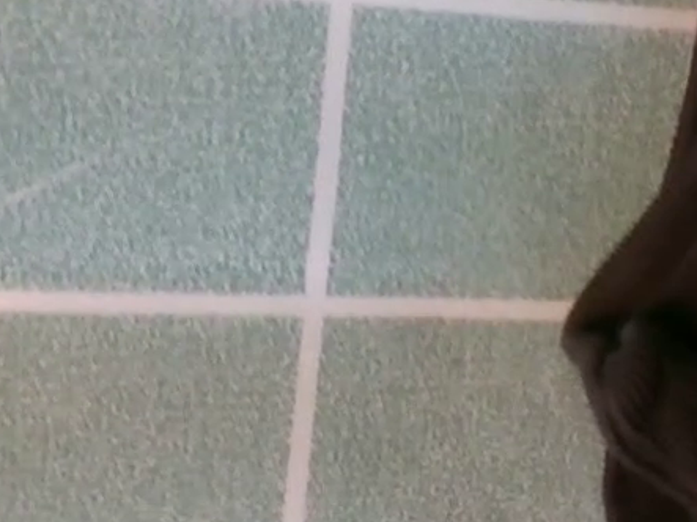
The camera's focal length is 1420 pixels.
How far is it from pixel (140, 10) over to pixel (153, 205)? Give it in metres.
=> Approx. 0.02 m.
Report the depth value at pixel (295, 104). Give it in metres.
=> Approx. 0.17 m.
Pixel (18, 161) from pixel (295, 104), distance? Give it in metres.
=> Approx. 0.03 m.
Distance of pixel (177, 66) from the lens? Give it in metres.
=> Approx. 0.17 m.
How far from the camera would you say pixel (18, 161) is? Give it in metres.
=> Approx. 0.17 m.
